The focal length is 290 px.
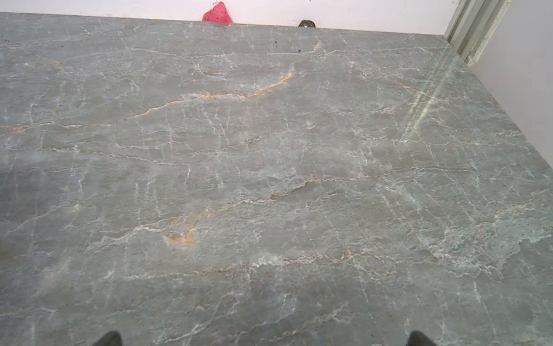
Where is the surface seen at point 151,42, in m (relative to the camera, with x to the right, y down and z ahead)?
(-0.150, -0.145, 0.344)

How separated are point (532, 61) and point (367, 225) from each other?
1.032 ft

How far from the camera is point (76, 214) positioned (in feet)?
0.612

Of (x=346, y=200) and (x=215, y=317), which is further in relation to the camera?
(x=346, y=200)

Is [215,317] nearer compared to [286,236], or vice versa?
[215,317]

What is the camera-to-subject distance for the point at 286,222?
0.650 feet

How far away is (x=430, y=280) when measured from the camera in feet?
0.592

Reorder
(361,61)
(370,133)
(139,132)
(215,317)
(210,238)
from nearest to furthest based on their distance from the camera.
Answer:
1. (215,317)
2. (210,238)
3. (139,132)
4. (370,133)
5. (361,61)

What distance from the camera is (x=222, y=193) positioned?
0.688ft

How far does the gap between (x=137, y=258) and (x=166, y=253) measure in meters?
0.018

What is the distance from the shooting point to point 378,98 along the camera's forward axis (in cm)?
30.4

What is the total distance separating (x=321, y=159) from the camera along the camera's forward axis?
241 millimetres

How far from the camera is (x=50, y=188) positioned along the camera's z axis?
0.198 meters

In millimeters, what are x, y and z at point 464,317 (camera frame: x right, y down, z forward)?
(108, 78, 168)

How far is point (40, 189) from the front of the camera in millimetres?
197

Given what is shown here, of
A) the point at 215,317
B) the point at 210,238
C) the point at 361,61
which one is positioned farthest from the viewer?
the point at 361,61

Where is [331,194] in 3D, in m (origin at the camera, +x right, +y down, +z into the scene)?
(0.041, 0.016, 0.218)

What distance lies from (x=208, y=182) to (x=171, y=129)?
0.219ft

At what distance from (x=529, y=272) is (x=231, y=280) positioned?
19.3 centimetres

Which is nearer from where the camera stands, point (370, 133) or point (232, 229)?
point (232, 229)

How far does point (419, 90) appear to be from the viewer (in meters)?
0.320

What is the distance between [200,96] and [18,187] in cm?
16.1

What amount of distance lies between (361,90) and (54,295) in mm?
304
